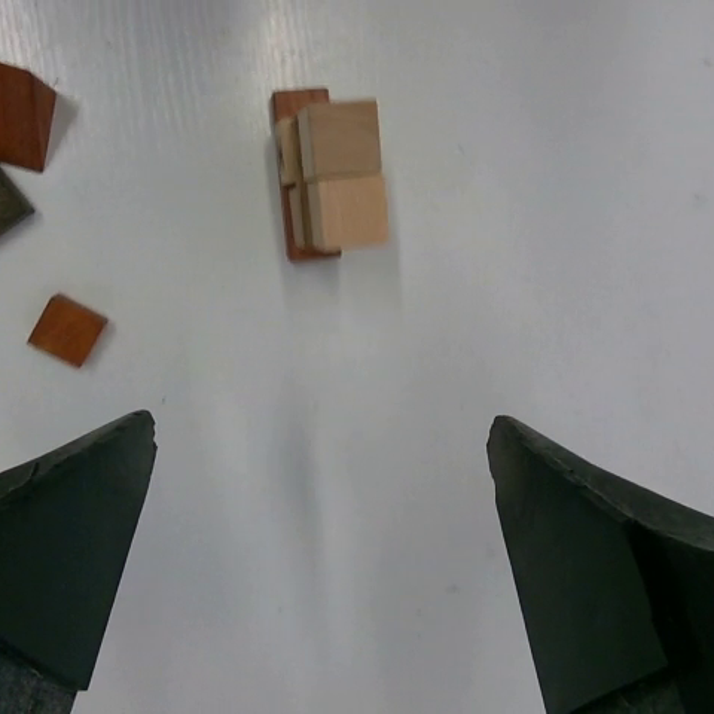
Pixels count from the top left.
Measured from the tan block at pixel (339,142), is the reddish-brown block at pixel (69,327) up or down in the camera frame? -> down
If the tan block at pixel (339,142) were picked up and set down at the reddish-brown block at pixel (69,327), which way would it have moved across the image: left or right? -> left
